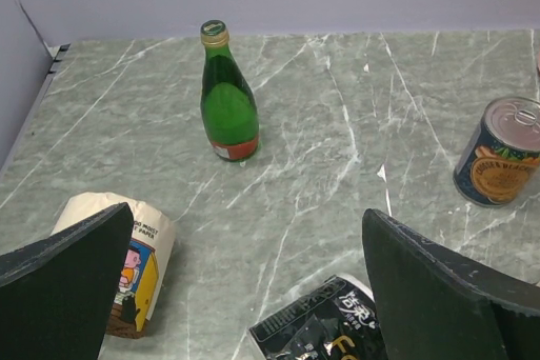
<question>In this image, is the green bottle located at column 226, row 102 narrower than 0.13 meters? Yes or no?</question>
<answer>yes</answer>
<question>The tin can located at column 519, row 131 — how long is it? Reply in plain English.</question>
<answer>I'd say 0.125 meters.</answer>
<question>Calculate the distance from the green bottle located at column 226, row 102 to the tin can located at column 519, row 131. Reply in plain English.</question>
<answer>I'd say 0.303 meters.</answer>
